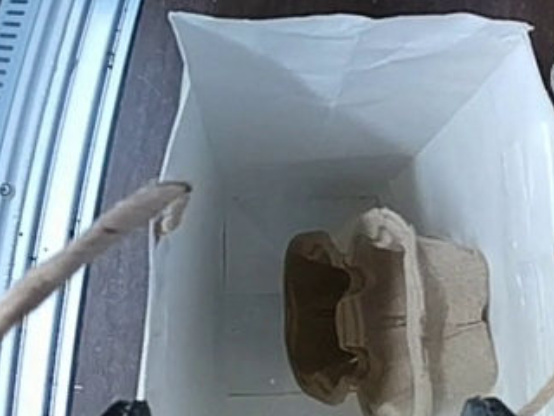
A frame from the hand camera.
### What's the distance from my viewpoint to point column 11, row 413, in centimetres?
39.2 cm, roughly.

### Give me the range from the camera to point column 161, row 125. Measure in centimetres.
It's roughly 43.3 cm from the lens.

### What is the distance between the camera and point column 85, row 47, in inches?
The camera is 17.4 in from point column 85, row 47.

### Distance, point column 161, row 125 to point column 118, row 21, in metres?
0.098 m

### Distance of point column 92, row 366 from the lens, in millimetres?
402 mm from the camera.

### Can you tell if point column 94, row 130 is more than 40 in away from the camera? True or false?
False

